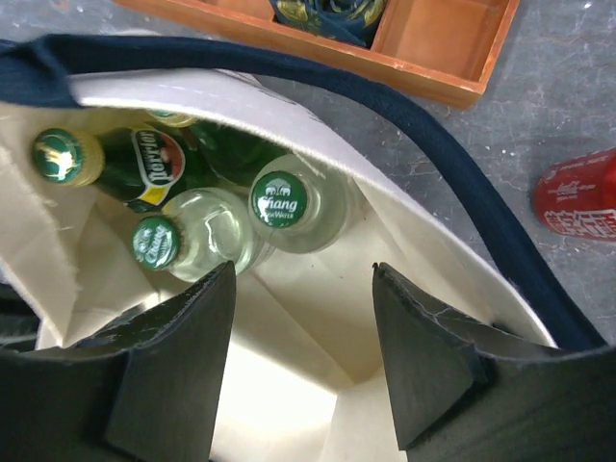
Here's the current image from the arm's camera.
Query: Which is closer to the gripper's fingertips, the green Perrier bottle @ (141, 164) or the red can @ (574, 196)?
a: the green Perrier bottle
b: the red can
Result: a: the green Perrier bottle
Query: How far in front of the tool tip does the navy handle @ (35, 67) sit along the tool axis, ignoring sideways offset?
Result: 1.7cm
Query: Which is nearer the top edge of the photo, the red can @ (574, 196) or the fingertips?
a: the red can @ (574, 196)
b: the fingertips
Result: a: the red can @ (574, 196)
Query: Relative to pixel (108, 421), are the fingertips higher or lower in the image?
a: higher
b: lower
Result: a: higher
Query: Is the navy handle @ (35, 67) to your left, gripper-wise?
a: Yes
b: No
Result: a: Yes
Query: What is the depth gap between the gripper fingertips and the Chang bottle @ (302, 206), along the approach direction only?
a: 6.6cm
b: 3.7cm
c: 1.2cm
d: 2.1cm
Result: b: 3.7cm
